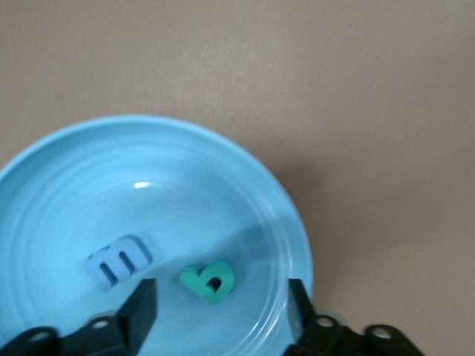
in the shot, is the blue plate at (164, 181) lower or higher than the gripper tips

Higher.

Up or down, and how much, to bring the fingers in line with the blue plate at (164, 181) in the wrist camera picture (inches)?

Up by 2.4 inches.

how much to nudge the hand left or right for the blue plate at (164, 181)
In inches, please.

Left by 1.4 inches.

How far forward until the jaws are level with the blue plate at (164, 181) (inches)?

0.7 inches.

